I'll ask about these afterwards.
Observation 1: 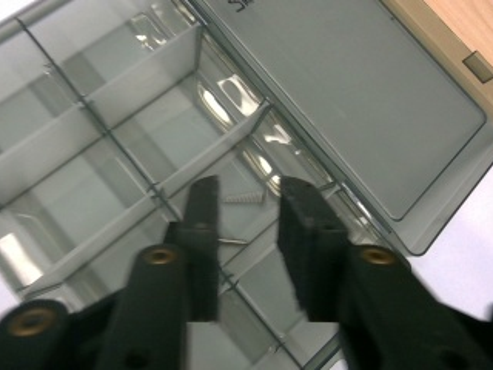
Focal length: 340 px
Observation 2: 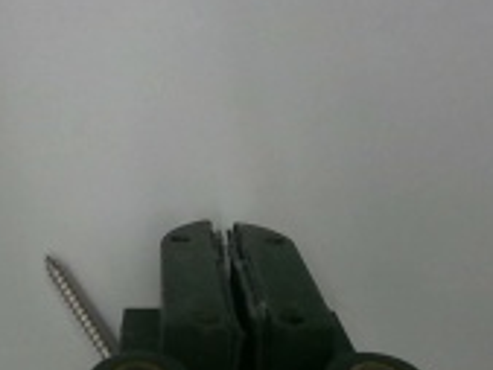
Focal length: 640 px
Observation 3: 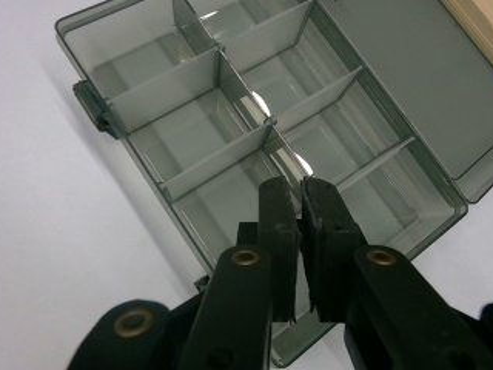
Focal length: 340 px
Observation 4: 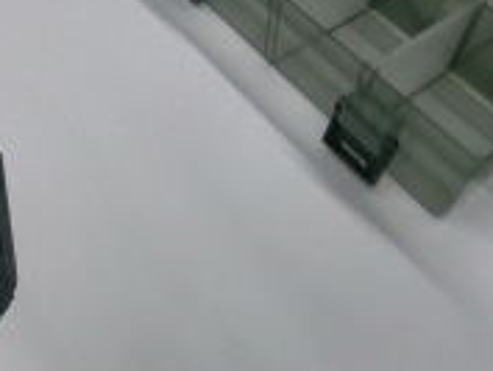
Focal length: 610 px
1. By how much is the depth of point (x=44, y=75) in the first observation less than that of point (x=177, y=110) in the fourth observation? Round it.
7 centimeters
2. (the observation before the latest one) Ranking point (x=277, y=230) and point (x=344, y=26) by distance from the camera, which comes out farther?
point (x=344, y=26)
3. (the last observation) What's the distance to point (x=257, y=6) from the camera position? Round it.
24 centimeters
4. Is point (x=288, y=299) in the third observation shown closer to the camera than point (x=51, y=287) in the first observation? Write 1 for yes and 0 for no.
1
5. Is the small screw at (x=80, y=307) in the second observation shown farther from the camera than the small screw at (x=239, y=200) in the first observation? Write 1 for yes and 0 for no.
0
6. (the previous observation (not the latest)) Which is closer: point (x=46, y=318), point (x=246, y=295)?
point (x=246, y=295)
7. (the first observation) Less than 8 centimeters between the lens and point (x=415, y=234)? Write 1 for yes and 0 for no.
0
